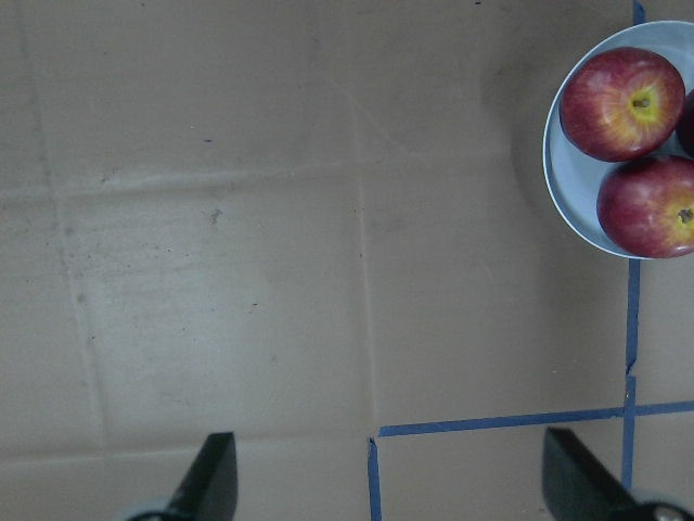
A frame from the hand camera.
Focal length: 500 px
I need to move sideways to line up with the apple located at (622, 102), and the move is 17.0 centimetres to the right.
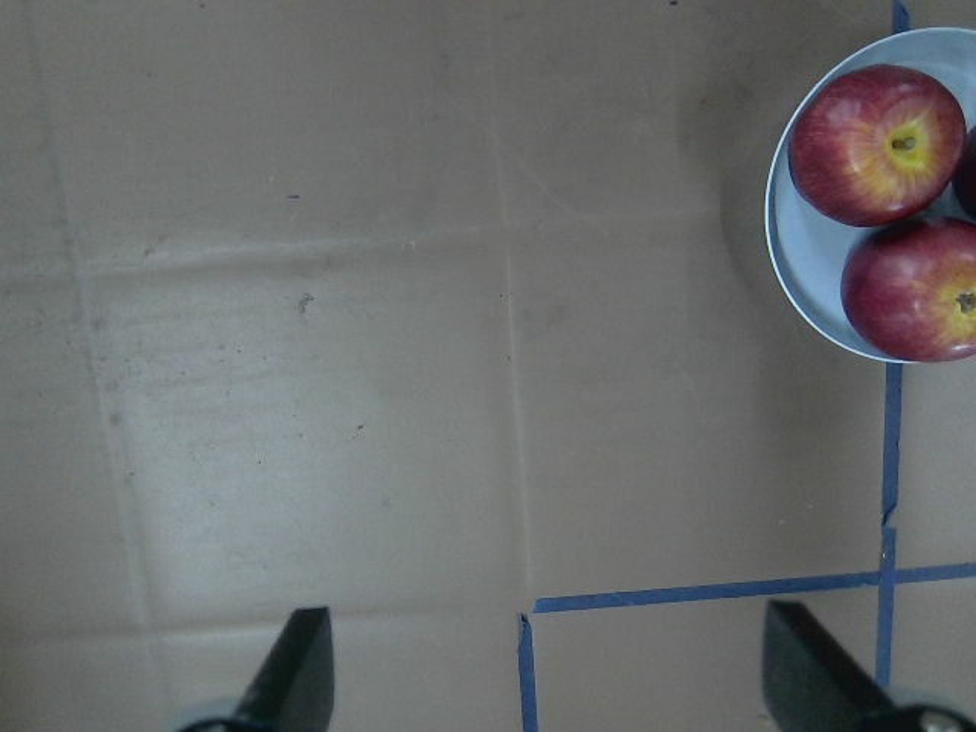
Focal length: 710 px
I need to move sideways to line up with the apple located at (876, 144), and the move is 17.0 centimetres to the right.
